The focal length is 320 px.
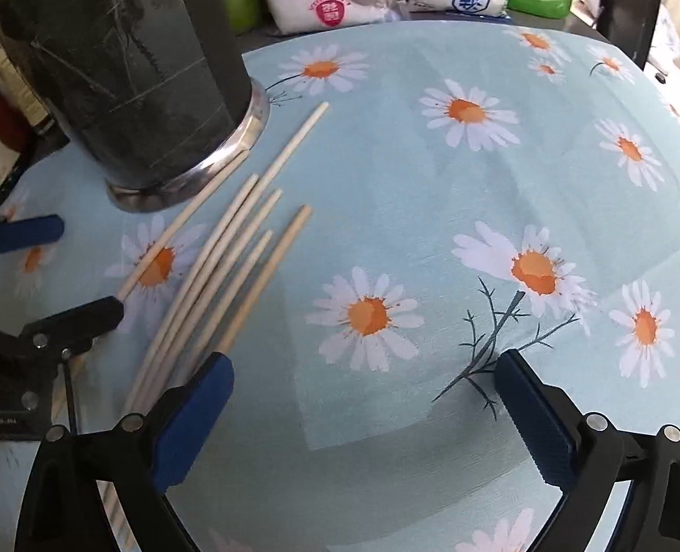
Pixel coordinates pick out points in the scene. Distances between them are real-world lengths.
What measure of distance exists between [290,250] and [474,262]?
78mm

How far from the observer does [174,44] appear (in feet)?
0.29

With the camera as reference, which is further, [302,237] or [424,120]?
[424,120]

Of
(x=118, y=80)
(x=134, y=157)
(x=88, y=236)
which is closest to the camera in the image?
(x=118, y=80)

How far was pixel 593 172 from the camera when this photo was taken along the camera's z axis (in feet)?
0.46

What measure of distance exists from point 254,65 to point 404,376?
8.76 inches

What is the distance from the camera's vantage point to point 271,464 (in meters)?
0.10

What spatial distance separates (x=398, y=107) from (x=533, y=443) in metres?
0.17

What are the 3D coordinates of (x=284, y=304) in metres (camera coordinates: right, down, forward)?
(-0.022, 0.011, 0.127)

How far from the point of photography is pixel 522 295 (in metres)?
0.12

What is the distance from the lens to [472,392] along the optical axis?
108 millimetres

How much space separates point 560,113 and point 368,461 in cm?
22.9

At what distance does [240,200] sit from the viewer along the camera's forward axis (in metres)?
0.14

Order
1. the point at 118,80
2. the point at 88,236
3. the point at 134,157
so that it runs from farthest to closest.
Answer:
the point at 88,236, the point at 134,157, the point at 118,80

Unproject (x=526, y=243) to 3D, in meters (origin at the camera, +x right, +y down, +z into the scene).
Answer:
(0.084, -0.014, 0.127)

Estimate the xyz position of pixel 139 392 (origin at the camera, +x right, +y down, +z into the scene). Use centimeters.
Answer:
(-9.0, 5.2, 11.7)

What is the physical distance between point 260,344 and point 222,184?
3.31 inches

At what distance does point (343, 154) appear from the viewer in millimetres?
152

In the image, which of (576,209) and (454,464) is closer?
(454,464)

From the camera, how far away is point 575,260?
0.399 feet

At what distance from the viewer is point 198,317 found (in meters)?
0.13

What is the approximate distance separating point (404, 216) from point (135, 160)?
129 millimetres

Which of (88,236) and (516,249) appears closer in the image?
(516,249)
